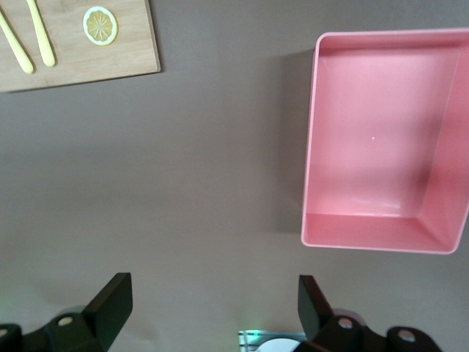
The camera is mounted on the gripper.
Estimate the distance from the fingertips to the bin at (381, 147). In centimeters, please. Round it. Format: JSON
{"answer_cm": 44}
